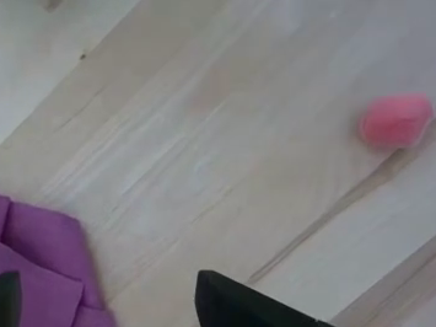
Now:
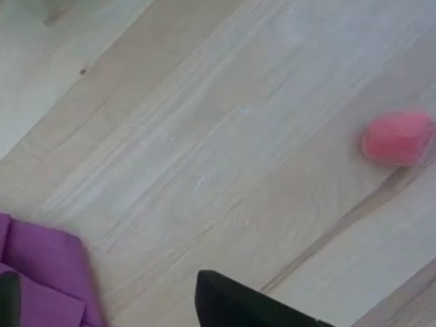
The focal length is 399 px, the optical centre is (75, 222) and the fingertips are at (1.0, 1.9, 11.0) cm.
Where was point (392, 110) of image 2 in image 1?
[390, 94]
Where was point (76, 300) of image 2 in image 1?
[75, 282]
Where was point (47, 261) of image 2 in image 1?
[46, 243]
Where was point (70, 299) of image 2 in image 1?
[68, 280]
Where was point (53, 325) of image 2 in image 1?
[51, 306]
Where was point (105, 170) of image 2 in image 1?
[104, 153]
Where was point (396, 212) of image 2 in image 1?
[391, 194]
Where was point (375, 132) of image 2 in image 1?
[373, 113]
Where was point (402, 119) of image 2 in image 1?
[400, 101]
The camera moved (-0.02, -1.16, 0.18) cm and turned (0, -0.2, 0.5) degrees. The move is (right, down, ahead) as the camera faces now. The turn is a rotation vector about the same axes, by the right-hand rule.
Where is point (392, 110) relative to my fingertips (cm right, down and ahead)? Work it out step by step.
In image 1: (390, 94)
Lens distortion: small
Corrected for the turn = (390, 94) rotated by (0, 0.2, -0.5) degrees = (391, 91)
Parallax in y = 91 - 110 = -19 px
Pixels from centre = 91 - 222 = -131 px
Depth = (focal length * move down - pixels from centre * move ahead) / parallax = (399 * (-1.16) - (-131) * 0.18) / (-19) = (-462.84 - (-23.58)) / (-19) = -439.26 / (-19) = 23.1 cm
Right of the camera ≈ 18.6 cm
Down from the camera ≈ -6.6 cm
Offset = (right, down, depth) - fingertips = (18.6, -6.6, 23.1) - (1.0, 1.9, 11.0) = (17.6, -8.5, 12.1) cm
Is that point where the fingertips would close? no
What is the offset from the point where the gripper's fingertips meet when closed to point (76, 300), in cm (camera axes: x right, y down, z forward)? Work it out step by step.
In image 1: (75, 282)
Lens distortion: small
Corrected for the turn = (75, 282) rotated by (0, 0.2, -0.5) degrees = (77, 282)
Parallax in y = 282 - 300 = -18 px
Pixels from centre = 282 - 222 = 60 px
Depth = (focal length * move down - pixels from centre * move ahead) / parallax = (399 * (-1.16) - 60 * 0.18) / (-18) = (-462.84 - 10.8) / (-18) = -473.64 / (-18) = 26.3 cm
Right of the camera = (x - centre x) * depth / focal length = (76 - 75) * 26.3 / 399 = 0.1 cm
Down from the camera = (y - centre y) * depth / focal length = (300 - 222) * 26.3 / 399 = 5.1 cm
Offset = (right, down, depth) - fingertips = (0.1, 5.1, 26.3) - (1.0, 1.9, 11.0) = (-0.9, 3.2, 15.3) cm
Is that point where the fingertips would close? no
